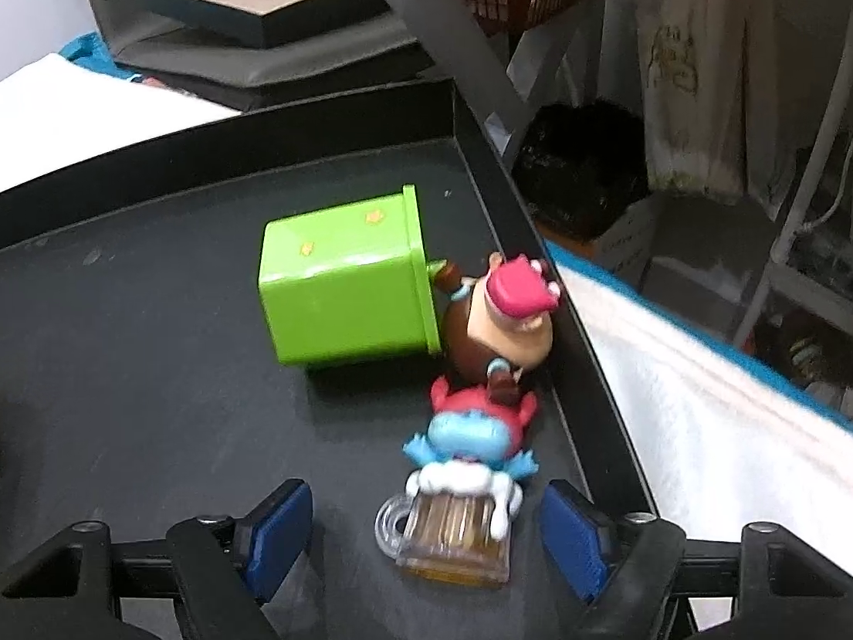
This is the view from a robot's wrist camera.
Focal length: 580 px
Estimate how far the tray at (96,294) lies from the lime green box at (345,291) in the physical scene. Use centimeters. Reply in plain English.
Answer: About 14.4 cm.
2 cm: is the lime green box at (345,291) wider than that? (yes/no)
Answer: yes
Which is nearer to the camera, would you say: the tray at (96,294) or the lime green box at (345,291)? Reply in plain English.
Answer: The nearer one is the lime green box.
